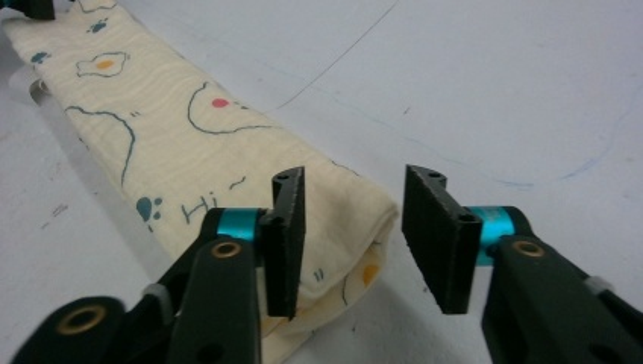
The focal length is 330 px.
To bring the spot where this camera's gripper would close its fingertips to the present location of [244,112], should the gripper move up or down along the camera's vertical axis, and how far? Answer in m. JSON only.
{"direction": "up", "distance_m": 0.038}

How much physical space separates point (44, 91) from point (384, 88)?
0.234 m

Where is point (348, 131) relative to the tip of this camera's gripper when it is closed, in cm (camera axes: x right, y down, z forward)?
(0.4, -3.1, 4.6)

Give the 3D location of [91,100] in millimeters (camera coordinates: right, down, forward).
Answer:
(-117, -41, 168)

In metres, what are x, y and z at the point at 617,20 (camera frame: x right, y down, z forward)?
(0.143, -0.078, 0.159)

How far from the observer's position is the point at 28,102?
0.229 meters

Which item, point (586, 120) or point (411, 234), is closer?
point (411, 234)

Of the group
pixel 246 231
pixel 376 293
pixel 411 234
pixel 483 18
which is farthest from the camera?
pixel 483 18

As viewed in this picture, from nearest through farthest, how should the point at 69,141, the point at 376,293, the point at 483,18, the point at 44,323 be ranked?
the point at 44,323, the point at 376,293, the point at 483,18, the point at 69,141

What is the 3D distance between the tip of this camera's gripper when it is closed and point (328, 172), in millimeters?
16

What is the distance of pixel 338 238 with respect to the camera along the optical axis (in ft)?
0.350

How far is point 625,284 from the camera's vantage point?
103 millimetres

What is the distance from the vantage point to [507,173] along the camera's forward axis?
0.130 meters

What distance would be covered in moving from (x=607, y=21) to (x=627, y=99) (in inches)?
2.01

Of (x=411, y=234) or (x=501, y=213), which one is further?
(x=411, y=234)

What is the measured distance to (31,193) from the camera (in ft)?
0.599

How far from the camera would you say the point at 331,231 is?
0.109 meters

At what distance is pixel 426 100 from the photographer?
0.158 metres

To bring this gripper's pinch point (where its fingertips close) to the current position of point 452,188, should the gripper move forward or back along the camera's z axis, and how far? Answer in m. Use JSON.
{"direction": "forward", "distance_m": 0.019}

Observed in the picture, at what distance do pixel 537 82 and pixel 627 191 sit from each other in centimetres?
6.0

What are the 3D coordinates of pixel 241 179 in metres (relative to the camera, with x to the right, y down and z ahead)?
(-0.031, -0.001, 0.128)

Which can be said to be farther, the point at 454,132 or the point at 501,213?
the point at 454,132

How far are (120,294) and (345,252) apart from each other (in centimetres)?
10.1

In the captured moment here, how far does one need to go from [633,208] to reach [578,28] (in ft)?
0.326

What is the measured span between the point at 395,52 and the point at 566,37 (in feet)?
0.269

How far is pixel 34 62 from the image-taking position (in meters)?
0.200

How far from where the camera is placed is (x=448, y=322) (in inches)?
4.26
